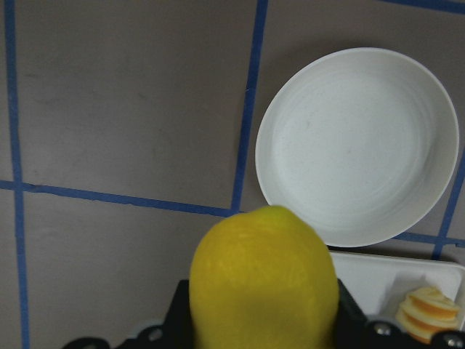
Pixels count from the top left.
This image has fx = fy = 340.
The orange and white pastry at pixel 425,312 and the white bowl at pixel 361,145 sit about 19.7 centimeters from each other.
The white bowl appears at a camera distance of 34.8 centimeters.
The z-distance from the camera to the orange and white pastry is 36.6 centimeters.
